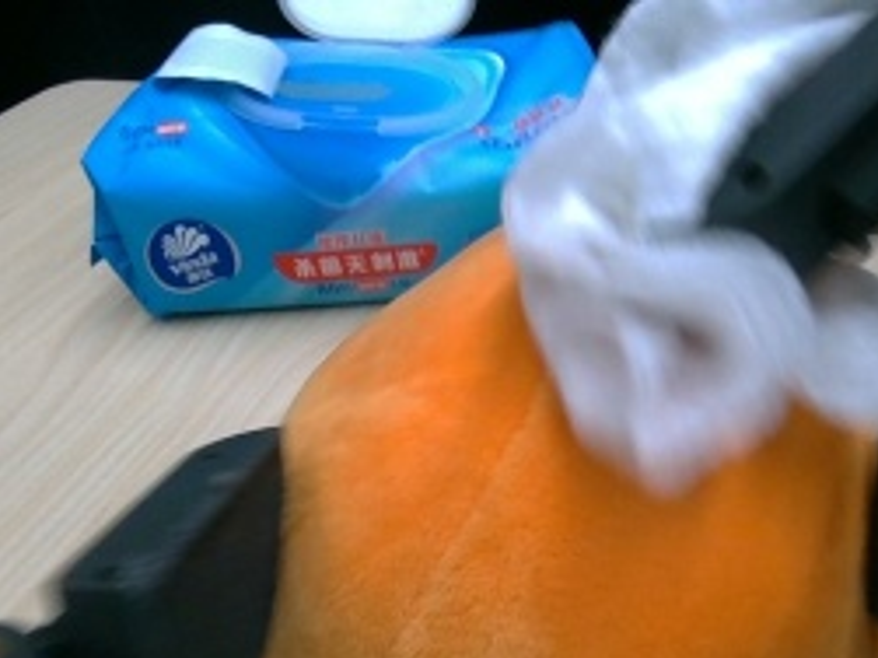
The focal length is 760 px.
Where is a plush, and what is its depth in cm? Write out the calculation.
Position in the image: (578, 656)
Edges: (285, 535), (865, 535)
Span in the image = 865 − 285 = 580 px
True span ≈ 6.7 cm
Distance = focal length × true span ÷ span in the image = 760 × 6.7 ÷ 580 = 8.8 cm
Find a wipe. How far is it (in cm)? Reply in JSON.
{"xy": [687, 337], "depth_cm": 8.1}
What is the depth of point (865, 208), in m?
0.080
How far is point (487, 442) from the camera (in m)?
0.080
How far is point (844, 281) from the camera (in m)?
0.089
